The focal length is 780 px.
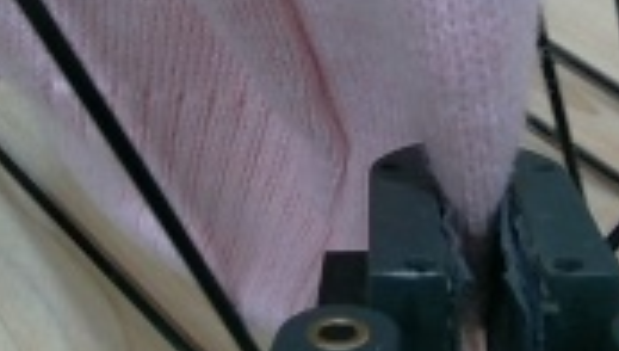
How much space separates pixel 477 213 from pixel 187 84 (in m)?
0.07

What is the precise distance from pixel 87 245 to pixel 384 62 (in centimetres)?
15.4

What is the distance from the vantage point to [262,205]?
163mm

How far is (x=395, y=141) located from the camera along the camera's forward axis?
0.11 m

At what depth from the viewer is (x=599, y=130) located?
0.796 feet

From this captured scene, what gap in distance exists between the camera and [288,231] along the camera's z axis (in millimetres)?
164

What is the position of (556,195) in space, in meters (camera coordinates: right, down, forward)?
(0.029, 0.002, 0.090)

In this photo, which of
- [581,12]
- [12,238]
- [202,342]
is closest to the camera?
[202,342]

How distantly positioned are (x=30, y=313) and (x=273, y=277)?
3.32 inches

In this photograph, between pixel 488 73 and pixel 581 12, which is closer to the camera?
pixel 488 73

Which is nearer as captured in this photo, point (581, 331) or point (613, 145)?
point (581, 331)

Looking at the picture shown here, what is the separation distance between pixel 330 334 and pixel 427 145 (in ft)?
0.10

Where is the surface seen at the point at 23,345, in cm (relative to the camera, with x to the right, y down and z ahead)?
(-7.4, 4.5, 21.5)

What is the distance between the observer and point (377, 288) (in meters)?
0.08

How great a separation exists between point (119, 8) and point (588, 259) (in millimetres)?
93

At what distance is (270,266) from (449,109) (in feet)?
0.30

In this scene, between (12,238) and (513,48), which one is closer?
(513,48)

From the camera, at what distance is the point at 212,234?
0.17 meters

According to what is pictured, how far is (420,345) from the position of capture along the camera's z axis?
78mm

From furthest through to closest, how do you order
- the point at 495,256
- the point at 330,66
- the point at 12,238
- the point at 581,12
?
the point at 581,12 > the point at 12,238 > the point at 330,66 > the point at 495,256

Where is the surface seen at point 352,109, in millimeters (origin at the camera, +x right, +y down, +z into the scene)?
(7, -10, 121)

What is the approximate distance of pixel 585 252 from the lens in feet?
0.26

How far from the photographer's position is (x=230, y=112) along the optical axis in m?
0.15
